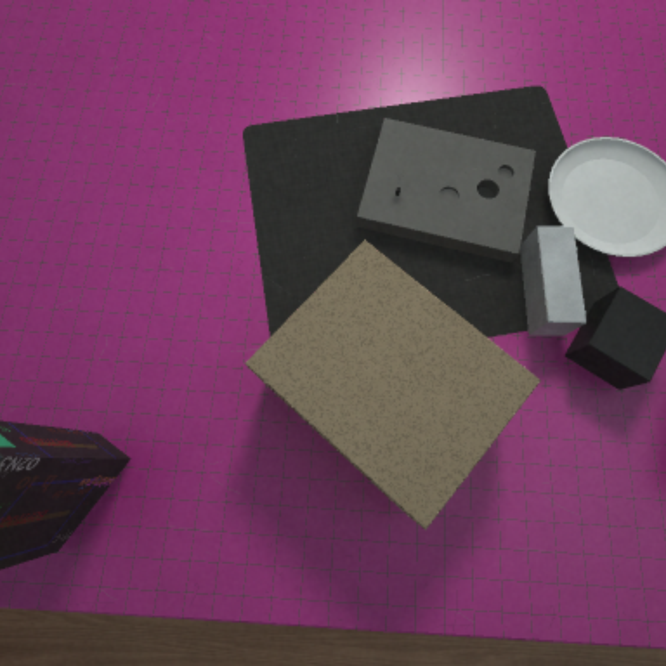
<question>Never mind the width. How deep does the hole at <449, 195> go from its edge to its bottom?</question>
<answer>about 0.3 centimetres</answer>
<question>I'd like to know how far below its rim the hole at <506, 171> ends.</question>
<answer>about 0.5 centimetres</answer>
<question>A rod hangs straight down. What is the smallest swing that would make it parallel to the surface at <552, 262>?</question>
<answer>about 89 degrees</answer>
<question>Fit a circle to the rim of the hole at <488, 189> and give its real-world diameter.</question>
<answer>about 2.2 centimetres</answer>
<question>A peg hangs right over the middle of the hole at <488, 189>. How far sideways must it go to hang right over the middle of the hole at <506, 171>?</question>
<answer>about 2.8 centimetres</answer>
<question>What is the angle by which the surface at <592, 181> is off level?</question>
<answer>about 0 degrees</answer>
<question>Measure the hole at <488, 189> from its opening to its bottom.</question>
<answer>about 1.3 centimetres</answer>
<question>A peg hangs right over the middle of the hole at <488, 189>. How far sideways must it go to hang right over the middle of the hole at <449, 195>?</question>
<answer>about 4.0 centimetres</answer>
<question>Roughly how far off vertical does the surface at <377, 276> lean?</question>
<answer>about 90 degrees</answer>
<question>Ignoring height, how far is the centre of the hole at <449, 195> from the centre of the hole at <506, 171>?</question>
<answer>about 6.5 centimetres</answer>
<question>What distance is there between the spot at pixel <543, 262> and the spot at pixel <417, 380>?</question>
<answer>about 17.6 centimetres</answer>
